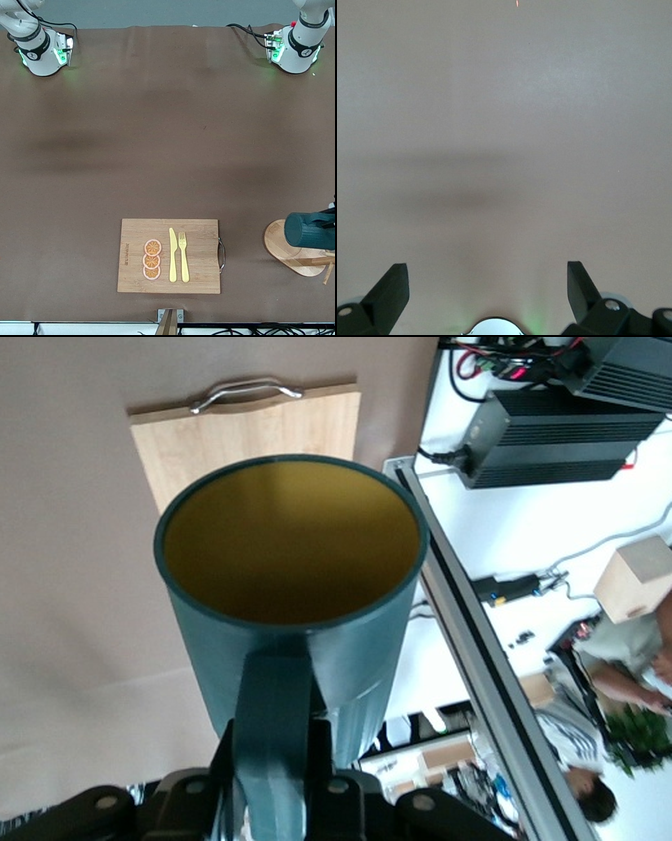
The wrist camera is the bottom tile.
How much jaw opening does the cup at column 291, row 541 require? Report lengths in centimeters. It's about 7.0 centimeters across.
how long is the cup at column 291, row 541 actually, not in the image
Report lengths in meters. It measures roughly 0.112 meters.
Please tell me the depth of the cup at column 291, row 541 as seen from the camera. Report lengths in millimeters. The cup at column 291, row 541 sits about 198 millimeters away.
